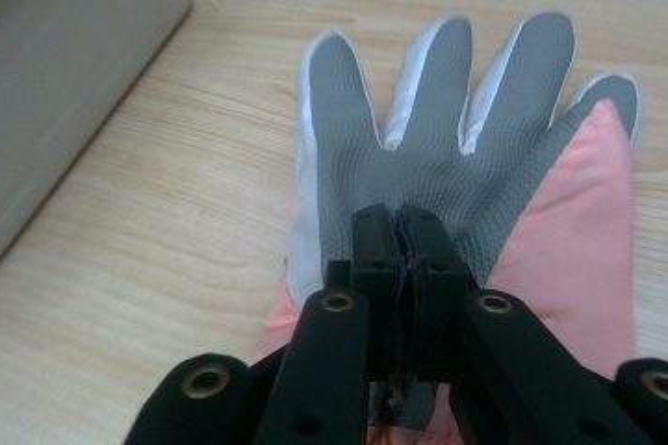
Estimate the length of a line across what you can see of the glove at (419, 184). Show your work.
Actual size ≈ 12.1 cm
Edge pixels: (298, 178), (632, 197)
Size in the image = √((632 − 298)² + (197 − 178)²) = 335 px
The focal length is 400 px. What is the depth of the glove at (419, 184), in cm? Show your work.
Distance from the camera = focal length × actual size / size in the image = 400 × 12.1 / 335 = 14.4 cm
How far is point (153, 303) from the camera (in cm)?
16.3
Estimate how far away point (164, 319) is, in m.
0.159
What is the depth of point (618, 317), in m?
0.115
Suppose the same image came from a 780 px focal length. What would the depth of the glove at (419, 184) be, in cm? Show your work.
Distance from the camera = focal length × actual size / size in the image = 780 × 12.1 / 335 = 28.2 cm
